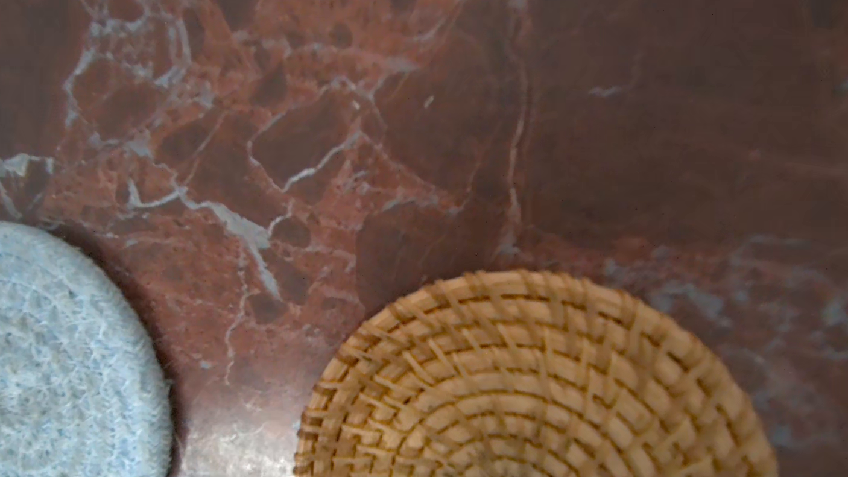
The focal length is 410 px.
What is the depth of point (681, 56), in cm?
7.8
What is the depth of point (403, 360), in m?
0.095
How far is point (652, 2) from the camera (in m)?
0.078
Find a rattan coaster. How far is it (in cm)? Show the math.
Location: (559, 419)
Opposite edges: (295, 462), (776, 462)
Size in the image = 776 − 295 = 481 px
Actual size ≈ 10.3 cm
Depth = focal length × actual size / size in the image = 410 × 10.3 / 481 = 8.8 cm
